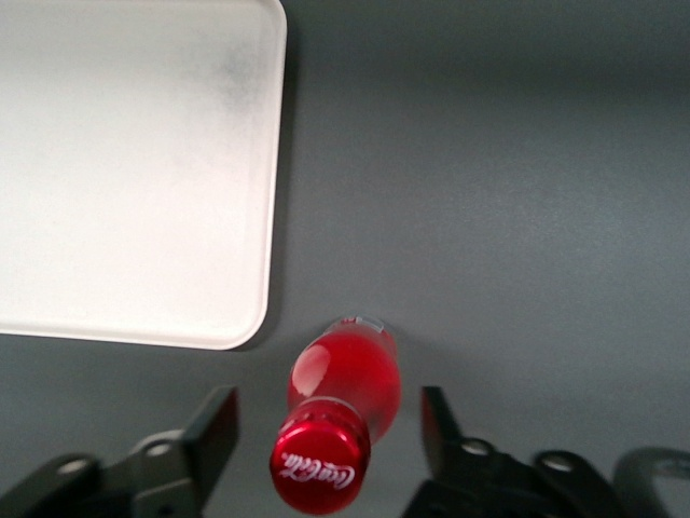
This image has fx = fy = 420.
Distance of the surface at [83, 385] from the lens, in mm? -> 307
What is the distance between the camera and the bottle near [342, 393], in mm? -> 139
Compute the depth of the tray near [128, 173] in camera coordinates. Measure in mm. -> 311
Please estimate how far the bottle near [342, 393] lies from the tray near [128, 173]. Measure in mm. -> 262
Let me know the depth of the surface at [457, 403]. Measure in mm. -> 291
